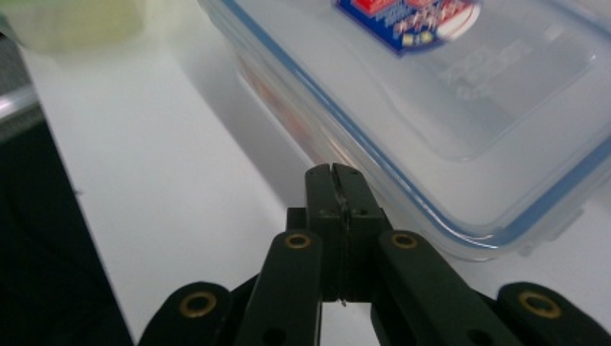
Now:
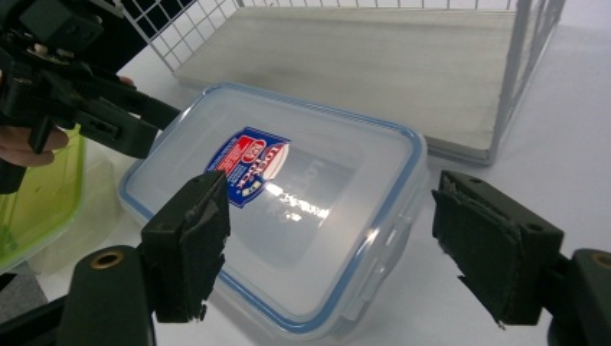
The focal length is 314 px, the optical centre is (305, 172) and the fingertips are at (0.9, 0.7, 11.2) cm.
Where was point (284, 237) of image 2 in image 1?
[460, 116]
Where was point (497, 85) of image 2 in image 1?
out of view
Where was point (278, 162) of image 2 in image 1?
[463, 23]
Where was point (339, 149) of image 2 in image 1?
[553, 42]
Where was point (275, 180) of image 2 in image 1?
[456, 44]
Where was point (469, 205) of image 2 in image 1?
out of view
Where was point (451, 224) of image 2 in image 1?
out of view
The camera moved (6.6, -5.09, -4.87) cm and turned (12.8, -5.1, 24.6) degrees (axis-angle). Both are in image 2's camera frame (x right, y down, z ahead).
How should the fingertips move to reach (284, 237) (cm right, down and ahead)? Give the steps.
In image 1: (460, 116)
Lens distortion: small
With the camera's turn undone = (460, 116) rotated by (-12.8, 5.1, -24.6) degrees = (465, 118)
Shift in x = 465 - 284 = 181 px
Pixels from centre = 465 - 305 = 160 px
Depth = (focal length * move right - pixels from centre * move ahead) / shift = (314 * 6.6 - 160 * (-4.87)) / 181 = (2072.4 - (-779.2)) / 181 = 2851.6 / 181 = 15.8 cm
Right of the camera = (x - centre x) * depth / focal length = (284 - 305) * 15.8 / 314 = -1.1 cm
Down from the camera = (y - centre y) * depth / focal length = (237 - 172) * 15.8 / 314 = 3.3 cm
Offset = (right, down, depth) - fingertips = (-1.1, 3.3, 15.8) - (0.9, 0.7, 11.2) = (-2.0, 2.6, 4.6) cm
Is that point where the fingertips would close? no
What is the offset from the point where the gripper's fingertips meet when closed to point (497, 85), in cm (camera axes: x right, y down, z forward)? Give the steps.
In image 1: out of view, so can't triangulate
Depth by eye: about 23.2 cm
Right of the camera: about 14.4 cm
Down from the camera: about -6.5 cm
Offset = (right, down, depth) - fingertips = (14.4, -6.5, 23.2) - (0.9, 0.7, 11.2) = (13.5, -7.2, 12.0) cm
Is that point where the fingertips would close? no
